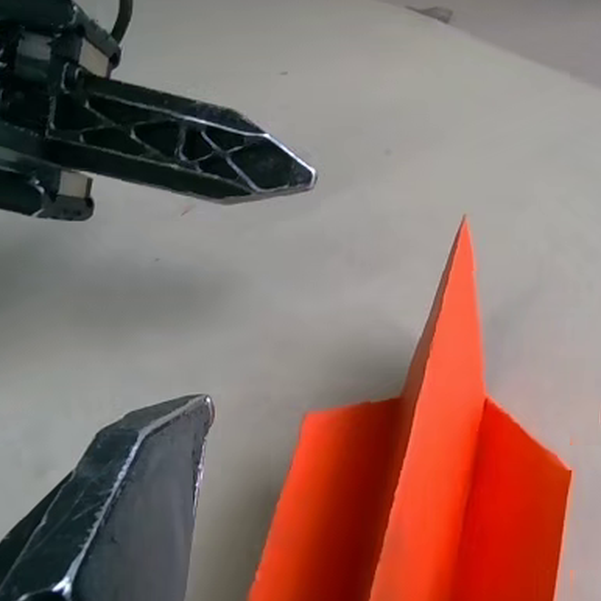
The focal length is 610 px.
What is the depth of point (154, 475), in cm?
7.9
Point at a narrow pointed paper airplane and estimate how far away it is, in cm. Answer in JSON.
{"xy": [407, 572], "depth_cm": 10.1}
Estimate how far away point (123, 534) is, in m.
0.068
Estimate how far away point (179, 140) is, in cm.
17.5
